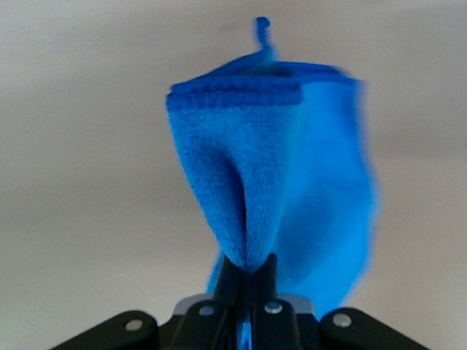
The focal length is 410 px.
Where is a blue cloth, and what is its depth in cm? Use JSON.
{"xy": [268, 133], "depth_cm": 14.1}
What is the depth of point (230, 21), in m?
0.38
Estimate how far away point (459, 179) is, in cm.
39.7
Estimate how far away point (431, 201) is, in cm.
41.1
